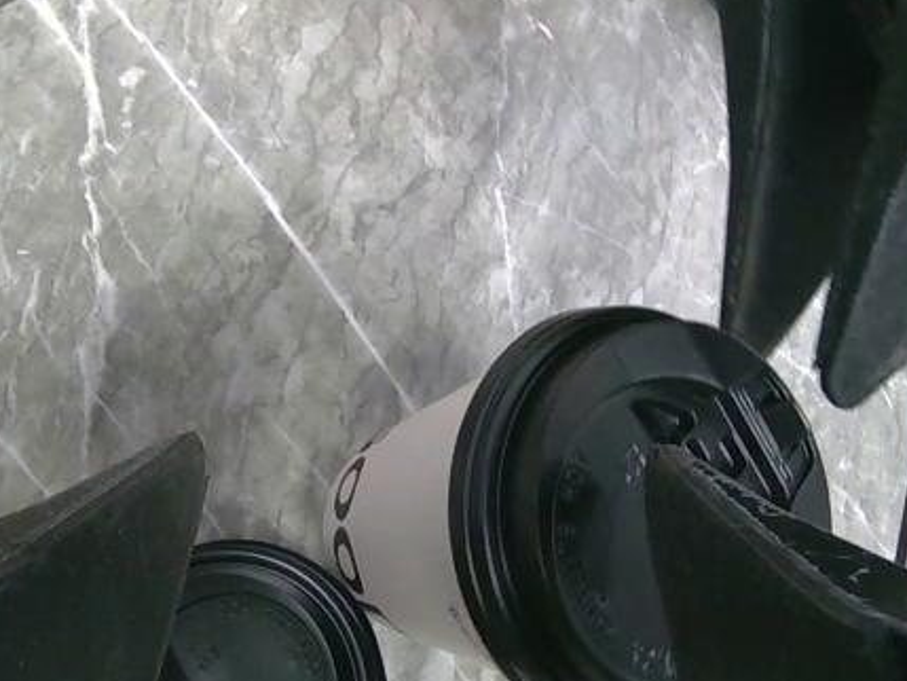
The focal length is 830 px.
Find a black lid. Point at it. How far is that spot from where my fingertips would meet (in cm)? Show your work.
Where the fingertips would meet: at (420, 461), depth ≈ 14.9 cm
Black lid: at (599, 388), depth ≈ 15.9 cm
Forward = object depth - fingertip depth = 15.9 - 14.9 = 1.0 cm
Right of the fingertips ≈ 3.4 cm
Down from the fingertips ≈ -1.3 cm
Total distance = √(forward² + right² + down²) = √(1.0² + 3.4² + (-1.3)²) = 3.8 cm
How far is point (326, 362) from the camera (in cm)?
26.7
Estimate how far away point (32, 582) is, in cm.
9.1
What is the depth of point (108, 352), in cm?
23.4
